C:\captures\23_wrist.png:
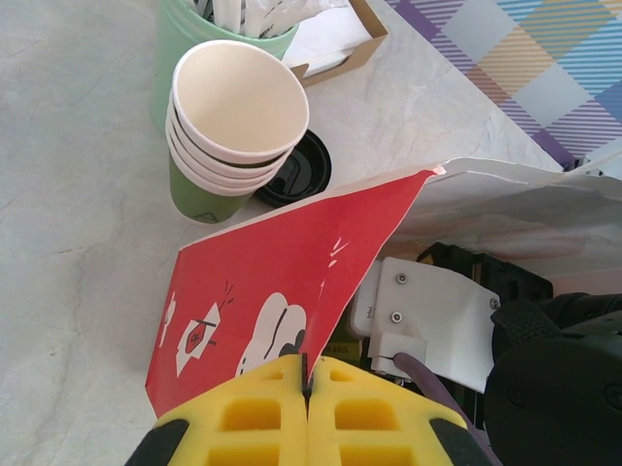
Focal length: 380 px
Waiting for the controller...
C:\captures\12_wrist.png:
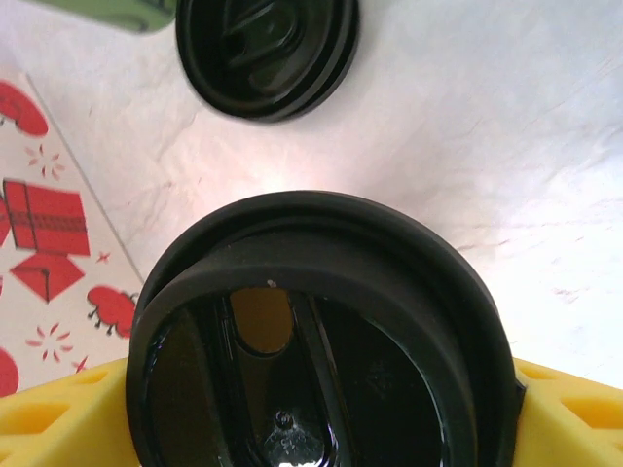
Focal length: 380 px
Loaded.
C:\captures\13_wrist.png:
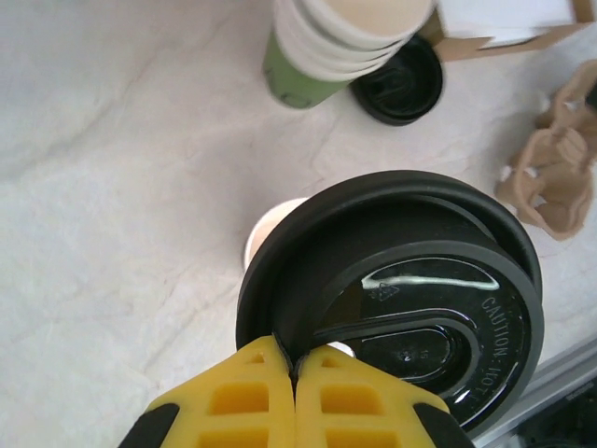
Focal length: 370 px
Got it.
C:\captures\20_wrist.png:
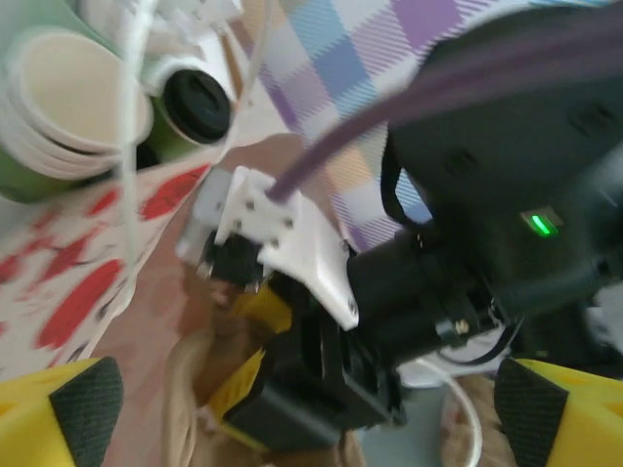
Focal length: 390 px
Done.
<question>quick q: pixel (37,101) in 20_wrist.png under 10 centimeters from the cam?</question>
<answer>No</answer>
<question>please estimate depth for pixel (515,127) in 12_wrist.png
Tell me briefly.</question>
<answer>Approximately 17.5 centimeters.</answer>
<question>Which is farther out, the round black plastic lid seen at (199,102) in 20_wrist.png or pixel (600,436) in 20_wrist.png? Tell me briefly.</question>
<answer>The round black plastic lid seen at (199,102) in 20_wrist.png sits farther back.</answer>
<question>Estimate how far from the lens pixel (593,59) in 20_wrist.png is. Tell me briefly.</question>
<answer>It's roughly 8.4 centimeters from the lens.</answer>
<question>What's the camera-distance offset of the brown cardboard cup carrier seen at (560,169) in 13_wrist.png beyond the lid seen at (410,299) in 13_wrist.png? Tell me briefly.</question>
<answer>That's about 32.5 centimeters.</answer>
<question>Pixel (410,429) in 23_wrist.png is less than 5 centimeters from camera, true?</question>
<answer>No</answer>
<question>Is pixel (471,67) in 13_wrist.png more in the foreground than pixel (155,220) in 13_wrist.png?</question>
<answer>No</answer>
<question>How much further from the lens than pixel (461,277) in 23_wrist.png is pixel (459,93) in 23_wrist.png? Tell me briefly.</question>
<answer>I'd say 41.0 centimeters.</answer>
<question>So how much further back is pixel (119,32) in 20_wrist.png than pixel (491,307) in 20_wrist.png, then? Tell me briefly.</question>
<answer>About 12.2 centimeters further away.</answer>
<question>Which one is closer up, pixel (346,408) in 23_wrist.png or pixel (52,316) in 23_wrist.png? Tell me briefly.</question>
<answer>Pixel (346,408) in 23_wrist.png is nearer.</answer>
